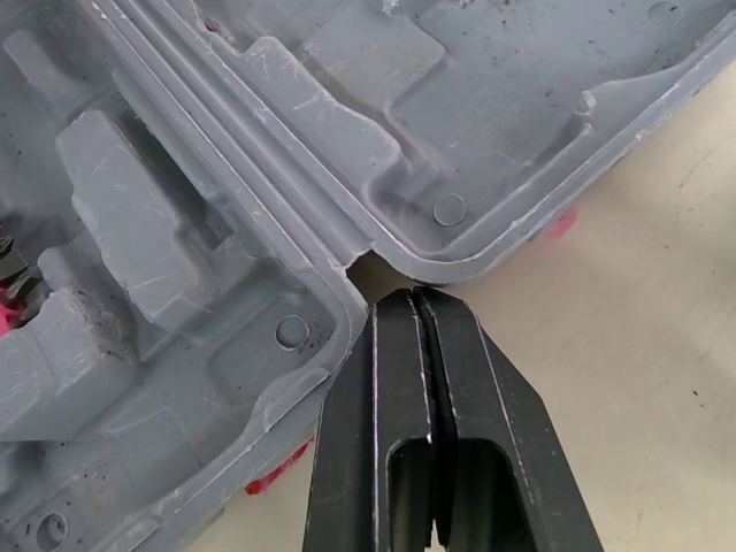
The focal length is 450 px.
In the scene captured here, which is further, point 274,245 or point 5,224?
point 5,224

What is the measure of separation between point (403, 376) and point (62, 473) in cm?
10.7

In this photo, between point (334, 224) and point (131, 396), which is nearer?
point (334, 224)

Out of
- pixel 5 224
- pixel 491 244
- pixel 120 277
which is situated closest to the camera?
pixel 491 244

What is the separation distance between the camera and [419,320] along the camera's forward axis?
0.079 metres

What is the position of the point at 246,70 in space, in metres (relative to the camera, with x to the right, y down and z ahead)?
(-0.031, -0.053, 0.112)

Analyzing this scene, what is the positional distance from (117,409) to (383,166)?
0.094 meters

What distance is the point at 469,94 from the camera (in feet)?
0.367

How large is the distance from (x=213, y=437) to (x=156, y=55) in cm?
9.9

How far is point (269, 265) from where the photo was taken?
4.22 inches

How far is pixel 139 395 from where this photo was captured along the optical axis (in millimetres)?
119

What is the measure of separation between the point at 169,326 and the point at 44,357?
33 mm

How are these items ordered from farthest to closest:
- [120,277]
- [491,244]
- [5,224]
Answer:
[5,224] > [120,277] > [491,244]

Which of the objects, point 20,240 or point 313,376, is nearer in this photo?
point 313,376

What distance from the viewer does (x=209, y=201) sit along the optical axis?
108 mm

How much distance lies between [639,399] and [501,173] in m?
0.062

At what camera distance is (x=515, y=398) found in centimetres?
6.3

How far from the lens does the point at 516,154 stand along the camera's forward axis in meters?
0.104

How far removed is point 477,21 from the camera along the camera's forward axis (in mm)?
117

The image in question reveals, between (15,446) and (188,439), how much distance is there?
0.047m

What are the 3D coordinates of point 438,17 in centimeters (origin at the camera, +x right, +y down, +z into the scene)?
(1.8, -7.1, 12.0)

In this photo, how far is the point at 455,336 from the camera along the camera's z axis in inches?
2.83

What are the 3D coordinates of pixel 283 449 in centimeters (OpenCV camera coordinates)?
(-1.7, 3.2, 8.7)
